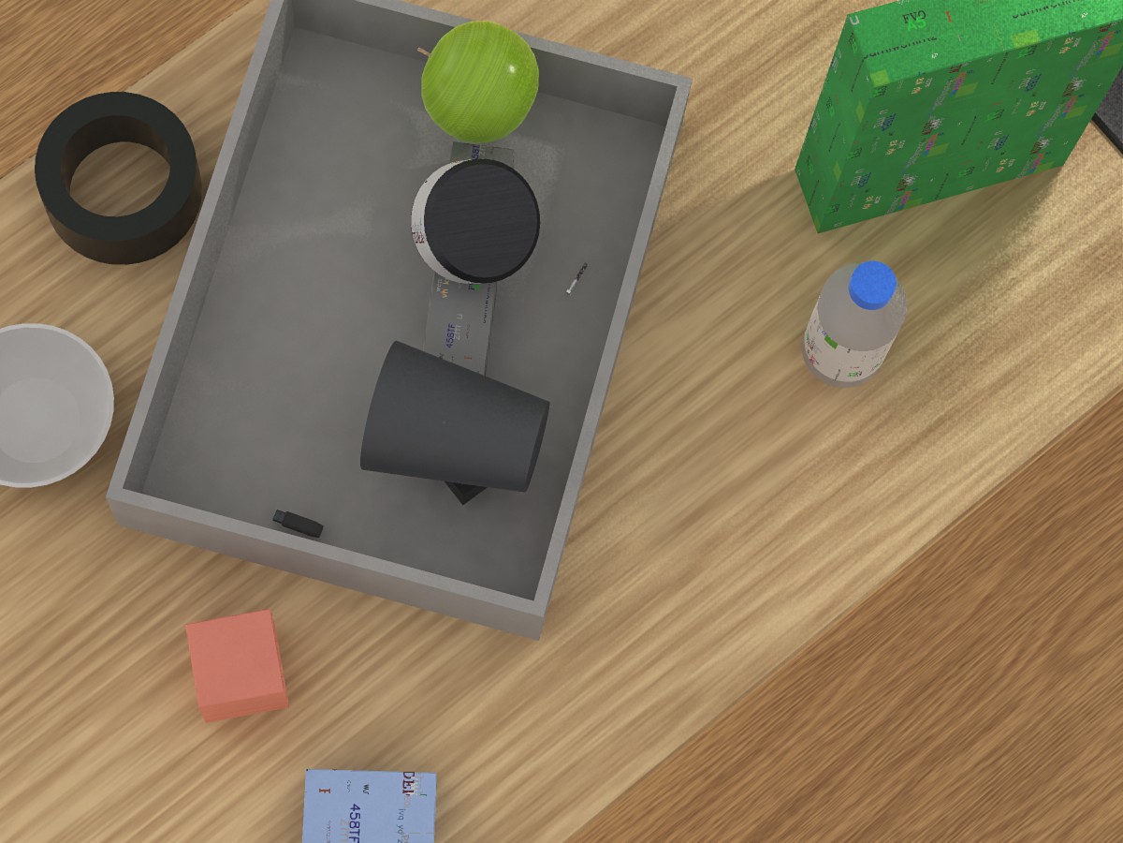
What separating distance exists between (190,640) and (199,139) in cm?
38.4

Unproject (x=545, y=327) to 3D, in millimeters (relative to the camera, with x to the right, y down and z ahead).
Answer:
(-12, -67, 1871)

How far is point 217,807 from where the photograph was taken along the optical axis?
1766 mm

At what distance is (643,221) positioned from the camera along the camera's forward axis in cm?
182.0

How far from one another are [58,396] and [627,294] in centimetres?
40.3

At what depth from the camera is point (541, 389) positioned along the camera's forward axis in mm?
1858

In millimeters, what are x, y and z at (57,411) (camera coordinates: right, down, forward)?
(-350, -7, 1836)

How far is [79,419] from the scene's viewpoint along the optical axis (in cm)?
183.5

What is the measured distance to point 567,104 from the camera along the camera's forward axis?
1921 mm

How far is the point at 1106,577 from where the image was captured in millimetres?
2517

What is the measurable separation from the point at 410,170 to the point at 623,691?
1.333 ft

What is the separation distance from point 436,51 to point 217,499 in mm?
343

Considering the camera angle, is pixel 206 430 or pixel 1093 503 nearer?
pixel 206 430

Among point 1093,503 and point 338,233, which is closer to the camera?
point 338,233

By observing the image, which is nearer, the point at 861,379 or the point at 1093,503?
the point at 861,379

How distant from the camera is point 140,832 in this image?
1.760 meters

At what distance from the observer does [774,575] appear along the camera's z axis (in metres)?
1.830
